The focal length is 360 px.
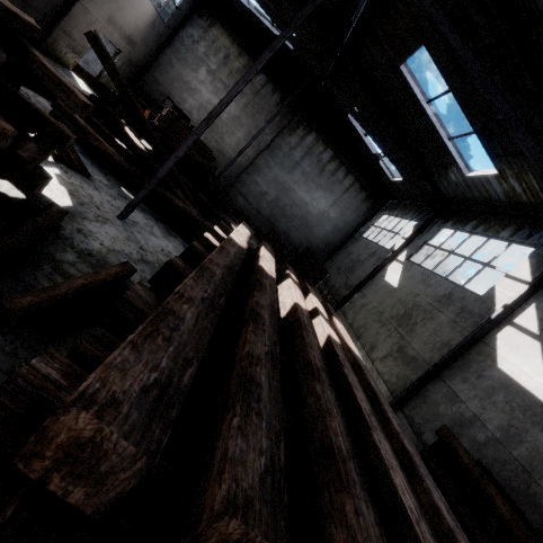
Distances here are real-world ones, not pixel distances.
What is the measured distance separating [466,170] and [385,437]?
1280cm

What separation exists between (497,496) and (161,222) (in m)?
9.20

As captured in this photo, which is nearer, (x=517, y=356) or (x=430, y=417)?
(x=517, y=356)

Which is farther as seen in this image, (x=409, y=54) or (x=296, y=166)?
(x=296, y=166)

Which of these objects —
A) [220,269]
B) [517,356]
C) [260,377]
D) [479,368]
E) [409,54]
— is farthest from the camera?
[409,54]

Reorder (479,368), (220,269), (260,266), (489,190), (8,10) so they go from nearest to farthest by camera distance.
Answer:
1. (220,269)
2. (260,266)
3. (8,10)
4. (479,368)
5. (489,190)

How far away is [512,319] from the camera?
833 centimetres

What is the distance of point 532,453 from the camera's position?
5.81 m

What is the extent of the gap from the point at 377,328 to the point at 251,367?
39.1ft

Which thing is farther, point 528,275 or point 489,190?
point 489,190

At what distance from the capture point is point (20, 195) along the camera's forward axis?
561 cm

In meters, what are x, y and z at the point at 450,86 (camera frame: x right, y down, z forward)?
(5.11, -5.26, 10.31)

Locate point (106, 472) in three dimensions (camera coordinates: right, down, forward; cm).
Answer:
(-39, 48, 85)

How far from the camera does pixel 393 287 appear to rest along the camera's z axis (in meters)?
14.2

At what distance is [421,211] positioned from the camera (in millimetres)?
17965

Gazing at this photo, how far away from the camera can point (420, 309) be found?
11.6m

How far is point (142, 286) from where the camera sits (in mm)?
2022

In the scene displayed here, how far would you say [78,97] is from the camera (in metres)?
5.21

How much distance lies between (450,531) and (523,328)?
24.5 feet

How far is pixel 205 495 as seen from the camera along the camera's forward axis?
1.00 metres

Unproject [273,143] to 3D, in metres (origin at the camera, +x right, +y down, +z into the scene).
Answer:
(0.17, -7.92, 22.98)

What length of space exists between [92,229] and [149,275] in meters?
1.22

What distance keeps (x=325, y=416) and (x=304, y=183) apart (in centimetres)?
2259
